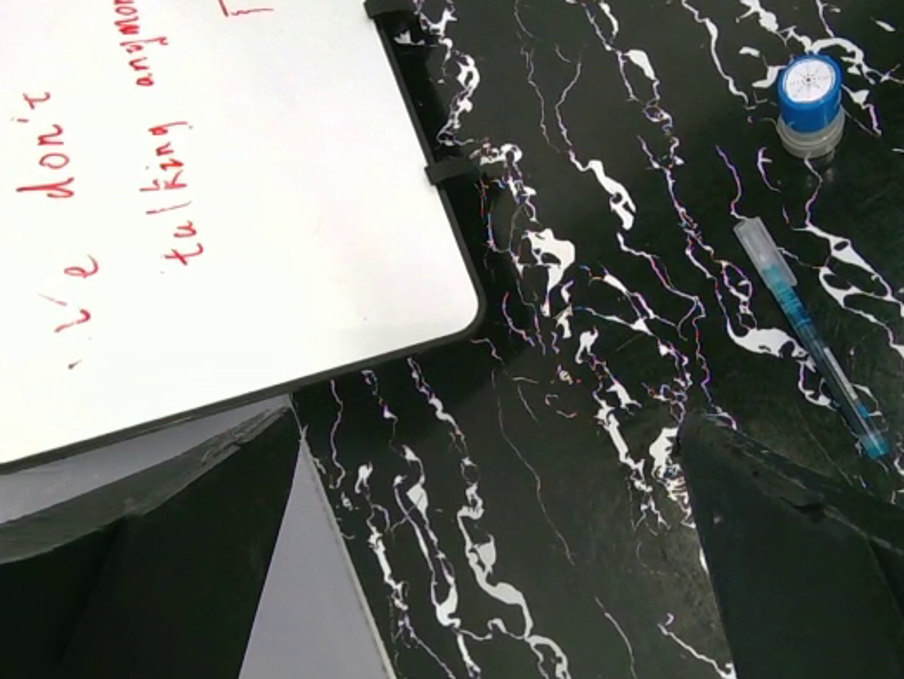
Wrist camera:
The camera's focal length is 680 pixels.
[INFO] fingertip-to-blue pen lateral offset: Right: 16.6 centimetres.
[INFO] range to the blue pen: 35.9 centimetres.
